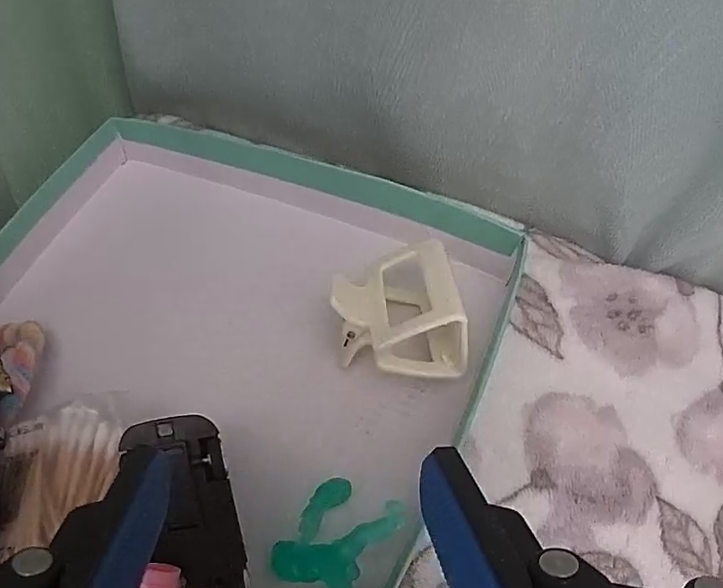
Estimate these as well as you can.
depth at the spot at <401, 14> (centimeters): 19.3
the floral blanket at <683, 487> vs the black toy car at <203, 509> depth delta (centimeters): 3.0
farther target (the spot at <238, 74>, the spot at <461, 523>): spot at <238, 74>
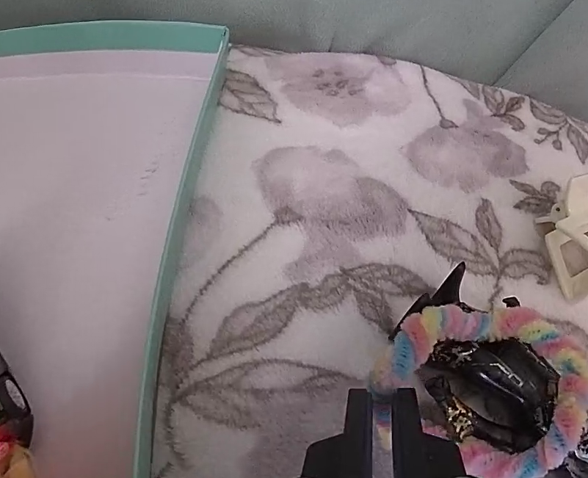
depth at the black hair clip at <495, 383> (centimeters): 12.2
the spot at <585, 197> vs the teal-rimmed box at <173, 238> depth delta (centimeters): 3.9
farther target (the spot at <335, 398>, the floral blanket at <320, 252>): floral blanket at <320, 252>
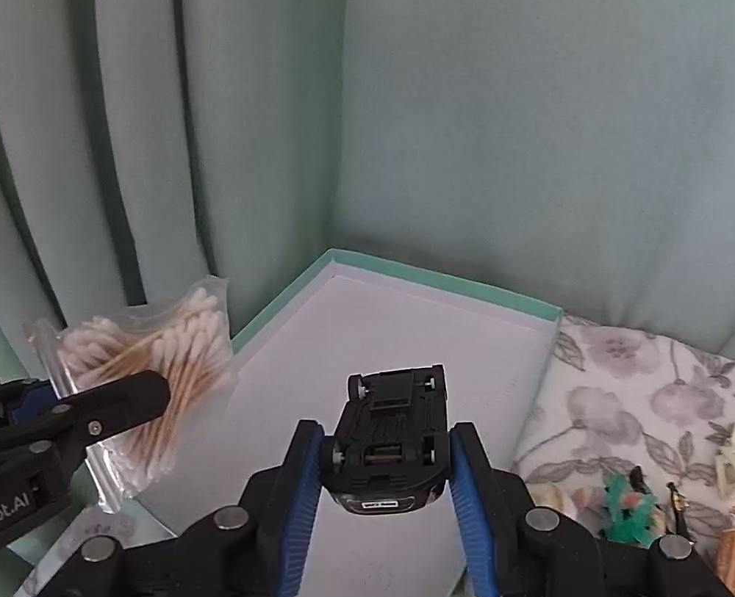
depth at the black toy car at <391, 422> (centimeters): 12.2
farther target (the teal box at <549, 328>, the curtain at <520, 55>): teal box
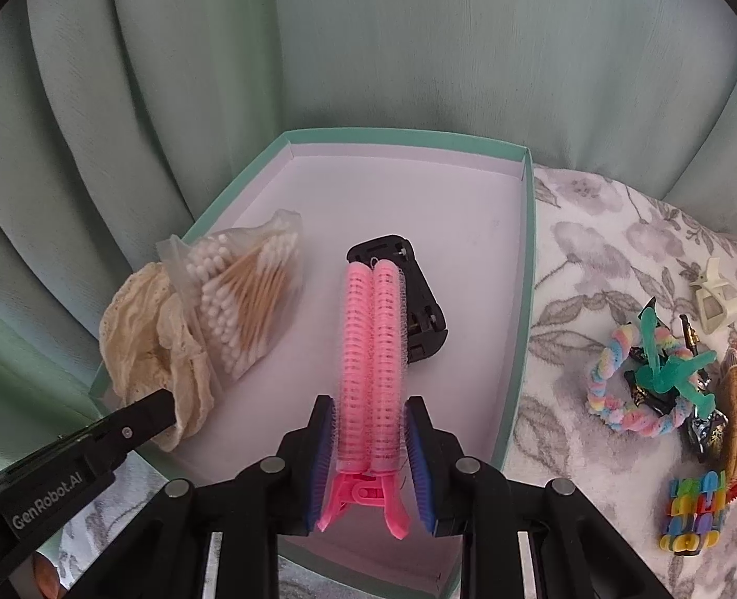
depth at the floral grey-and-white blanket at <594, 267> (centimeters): 17.8
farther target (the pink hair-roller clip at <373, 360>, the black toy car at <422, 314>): black toy car
